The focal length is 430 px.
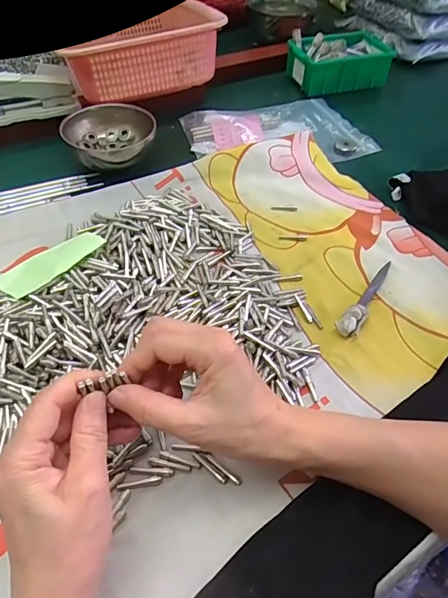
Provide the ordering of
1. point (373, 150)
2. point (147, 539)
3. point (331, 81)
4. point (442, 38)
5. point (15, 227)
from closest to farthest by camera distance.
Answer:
point (147, 539) → point (15, 227) → point (373, 150) → point (331, 81) → point (442, 38)

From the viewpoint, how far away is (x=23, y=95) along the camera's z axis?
53.6 centimetres

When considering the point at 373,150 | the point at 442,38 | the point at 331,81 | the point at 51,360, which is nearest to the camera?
the point at 51,360

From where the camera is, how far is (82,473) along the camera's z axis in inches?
8.55

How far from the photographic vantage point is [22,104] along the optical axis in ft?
1.789

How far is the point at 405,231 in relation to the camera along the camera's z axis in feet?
1.504

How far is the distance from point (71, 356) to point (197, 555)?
6.66 inches

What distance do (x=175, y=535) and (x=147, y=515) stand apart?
0.022 metres

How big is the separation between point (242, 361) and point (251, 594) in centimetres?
13.3

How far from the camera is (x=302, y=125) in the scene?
59.3cm

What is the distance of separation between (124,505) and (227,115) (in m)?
0.499

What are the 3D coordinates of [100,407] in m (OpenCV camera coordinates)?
(-0.069, 0.061, 0.242)

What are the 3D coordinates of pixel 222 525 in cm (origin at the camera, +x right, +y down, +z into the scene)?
(-0.1, 14.2, 27.2)

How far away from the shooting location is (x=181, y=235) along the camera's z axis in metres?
0.443

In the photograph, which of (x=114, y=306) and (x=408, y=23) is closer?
(x=114, y=306)

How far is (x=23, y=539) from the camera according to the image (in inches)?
8.00

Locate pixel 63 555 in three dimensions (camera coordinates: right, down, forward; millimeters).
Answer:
(-75, 120, 203)

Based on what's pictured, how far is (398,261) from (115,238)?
0.277 m

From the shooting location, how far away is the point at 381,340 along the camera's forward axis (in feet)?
1.199

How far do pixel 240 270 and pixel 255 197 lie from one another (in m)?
0.124

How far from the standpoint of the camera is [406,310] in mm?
382

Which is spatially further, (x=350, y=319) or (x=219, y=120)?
(x=219, y=120)

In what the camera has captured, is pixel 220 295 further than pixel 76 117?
No
